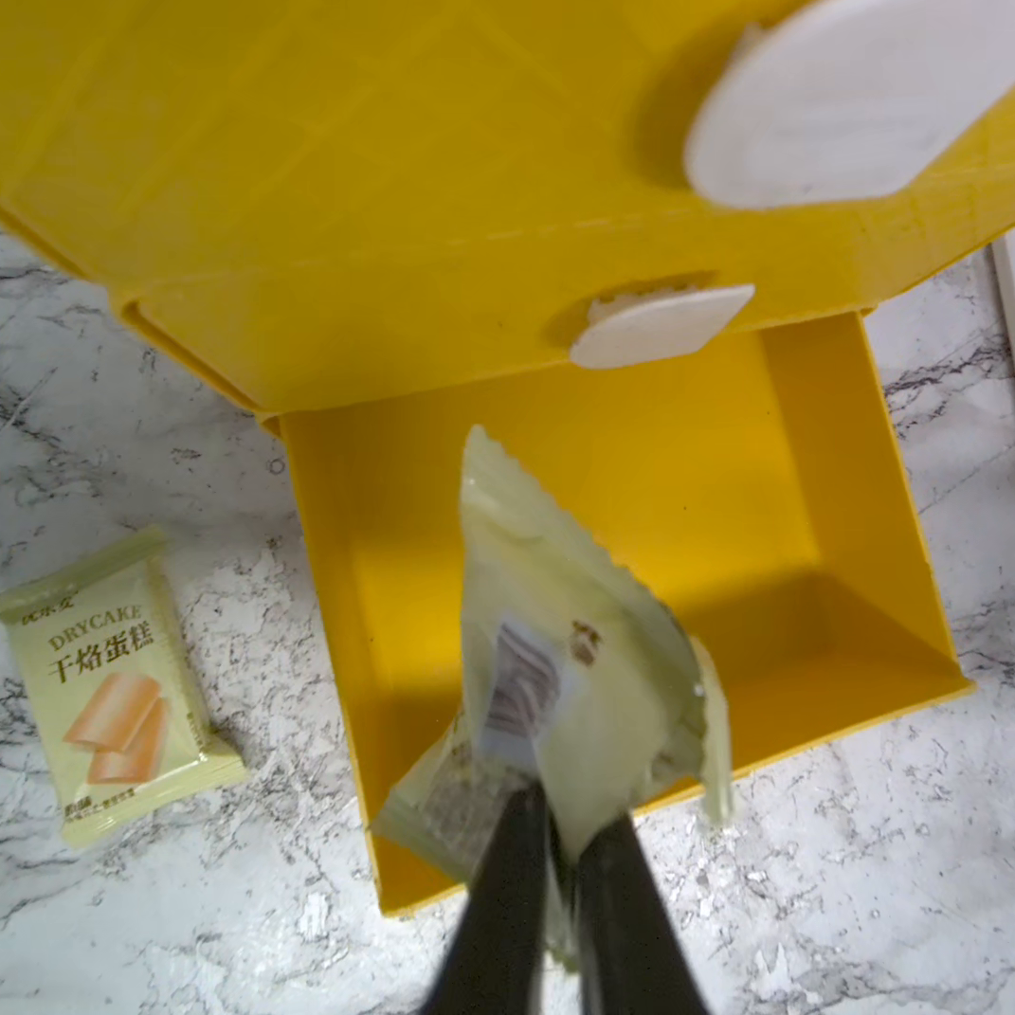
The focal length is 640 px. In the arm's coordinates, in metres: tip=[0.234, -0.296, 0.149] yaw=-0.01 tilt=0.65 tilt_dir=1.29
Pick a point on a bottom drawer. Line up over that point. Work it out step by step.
Bottom drawer: at (724, 463)
Where the gripper would land: (553, 816)
Gap right in the image ~ 0.097 m
Gap up in the image ~ 0.072 m
Image right, in the arm's axes = (cos(yaw), sin(yaw)) = (cos(-0.01), sin(-0.01)) = (1.000, -0.010)
Image up, in the arm's axes = (-sin(yaw), cos(yaw)) = (0.010, 1.000)
Move = gap right * image right + gap up * image up = 0.097 * (1.000, -0.010) + 0.072 * (0.010, 1.000) = (0.098, 0.071) m
Target = tip + move = (0.234, -0.296) + (0.098, 0.071) = (0.332, -0.225) m
Distance to move = sqrt(0.098**2 + 0.071**2) = 0.121 m
Lined up before the move (within 0.02 m)? 0.121 >= 0.02, so no
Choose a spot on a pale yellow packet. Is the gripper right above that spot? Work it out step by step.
Pale yellow packet: at (136, 752)
Where the gripper would land: (553, 816)
Gap right in the image ~ -0.106 m
Gap up in the image ~ -0.019 m (measured in the arm's xy plane; from this camera angle, the point appears above the landing spot)
Image right, in the arm's axes = (cos(yaw), sin(yaw)) = (cos(-0.01), sin(-0.01)) = (1.000, -0.010)
Image up, in the arm's axes = (-sin(yaw), cos(yaw)) = (0.010, 1.000)
Move = gap right * image right + gap up * image up = -0.106 * (1.000, -0.010) + (-0.019) * (0.010, 1.000) = (-0.106, -0.018) m
Target = tip + move = (0.234, -0.296) + (-0.106, -0.018) = (0.128, -0.314) m
Distance to move = sqrt((-0.106)**2 + (-0.018)**2) = 0.108 m
Lined up (within 0.02 m)? 0.108 >= 0.02, so no
